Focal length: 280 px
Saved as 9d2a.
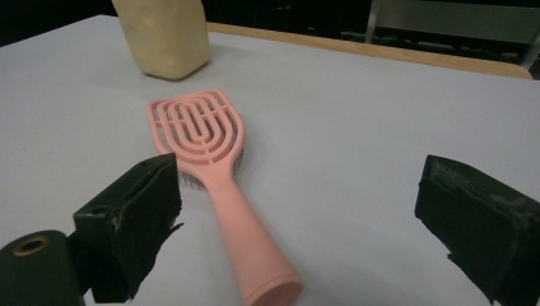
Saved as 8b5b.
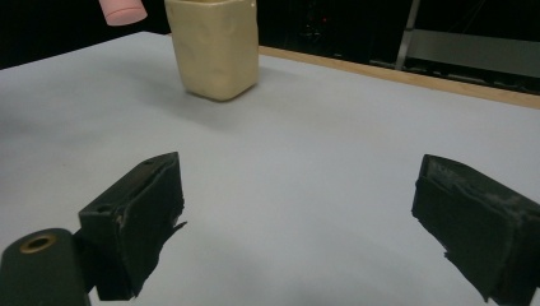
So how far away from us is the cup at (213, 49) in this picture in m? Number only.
0.296
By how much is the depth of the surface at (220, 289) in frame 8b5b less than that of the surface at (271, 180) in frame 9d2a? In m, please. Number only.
0.066
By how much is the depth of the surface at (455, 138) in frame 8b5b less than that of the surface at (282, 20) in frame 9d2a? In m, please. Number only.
1.534
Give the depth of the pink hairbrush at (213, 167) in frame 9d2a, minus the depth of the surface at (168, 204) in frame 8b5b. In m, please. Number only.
0.122
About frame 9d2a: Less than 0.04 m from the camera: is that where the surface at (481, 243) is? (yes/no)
No
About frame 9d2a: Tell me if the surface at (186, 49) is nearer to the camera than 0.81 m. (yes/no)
Yes
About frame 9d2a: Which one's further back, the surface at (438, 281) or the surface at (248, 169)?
surface at (248, 169)
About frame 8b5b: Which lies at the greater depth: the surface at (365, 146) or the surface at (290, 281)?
surface at (365, 146)
